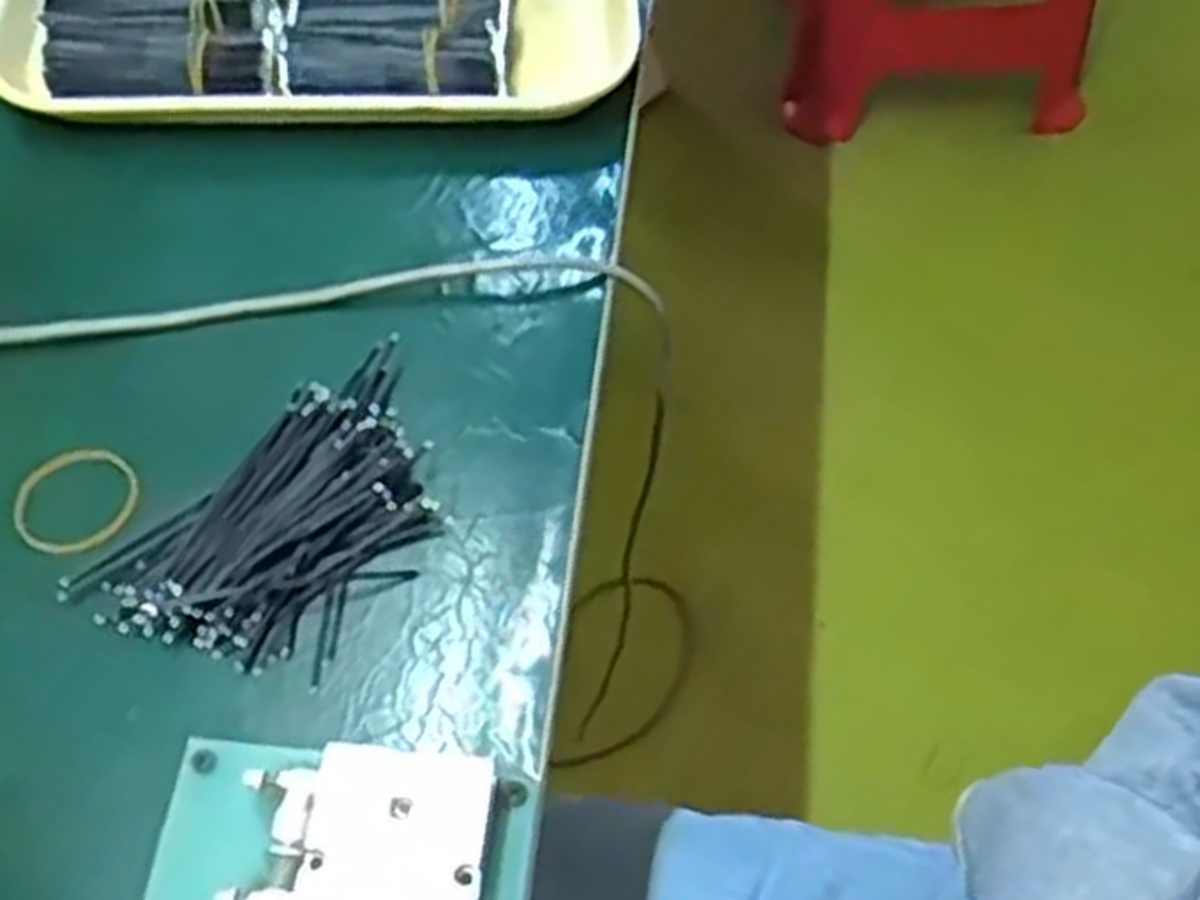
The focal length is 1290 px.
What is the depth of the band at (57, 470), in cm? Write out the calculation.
Edge pixels: (12, 502), (139, 502)
Physical span ~ 4.9 cm
Span in the image = 139 - 12 = 127 px
Distance from the camera = focal length * physical span / span in the image = 1290 * 4.9 / 127 = 49.8 cm
